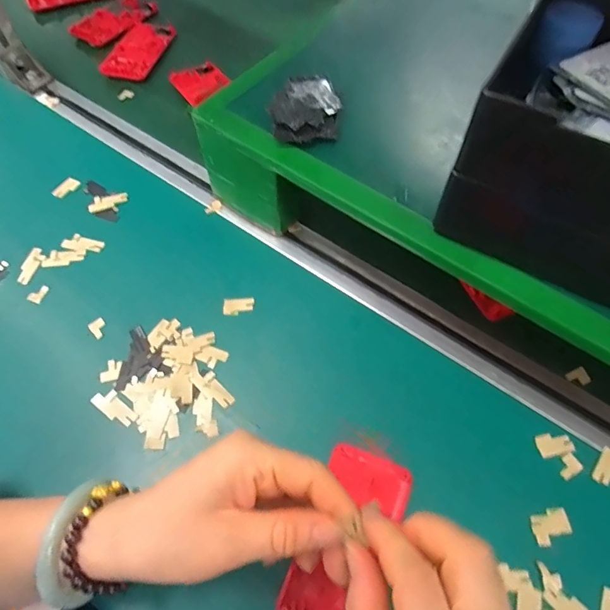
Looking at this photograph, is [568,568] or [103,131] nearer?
[568,568]

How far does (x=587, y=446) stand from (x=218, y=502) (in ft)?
0.980

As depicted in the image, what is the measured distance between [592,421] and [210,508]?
312mm

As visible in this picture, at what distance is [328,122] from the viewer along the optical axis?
0.363 metres

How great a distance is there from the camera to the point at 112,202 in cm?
46.7

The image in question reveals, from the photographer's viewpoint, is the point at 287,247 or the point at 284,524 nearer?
the point at 284,524

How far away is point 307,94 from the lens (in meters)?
0.367

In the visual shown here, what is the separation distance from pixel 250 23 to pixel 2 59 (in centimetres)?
44.4

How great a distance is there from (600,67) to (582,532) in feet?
1.035

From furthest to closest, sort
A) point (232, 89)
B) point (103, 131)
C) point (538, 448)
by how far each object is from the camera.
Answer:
point (103, 131) > point (232, 89) > point (538, 448)

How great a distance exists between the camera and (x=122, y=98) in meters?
0.555

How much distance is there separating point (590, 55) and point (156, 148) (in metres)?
0.419

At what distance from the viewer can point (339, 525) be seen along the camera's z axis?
209 mm

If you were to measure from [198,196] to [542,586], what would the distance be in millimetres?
445

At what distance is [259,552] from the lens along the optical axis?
0.202 m

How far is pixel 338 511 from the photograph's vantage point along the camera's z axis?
8.28 inches

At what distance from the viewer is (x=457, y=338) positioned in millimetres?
398

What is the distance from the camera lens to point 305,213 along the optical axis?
457 millimetres

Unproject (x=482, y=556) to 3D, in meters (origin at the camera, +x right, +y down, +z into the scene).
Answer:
(0.071, 0.100, 0.179)

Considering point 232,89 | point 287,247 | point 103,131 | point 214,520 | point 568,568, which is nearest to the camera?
point 214,520

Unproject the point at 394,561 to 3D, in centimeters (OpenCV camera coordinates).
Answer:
(3.7, 10.7, 18.7)

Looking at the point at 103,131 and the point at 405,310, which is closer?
the point at 405,310

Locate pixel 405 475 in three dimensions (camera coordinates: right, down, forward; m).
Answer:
(0.074, 0.126, 0.332)
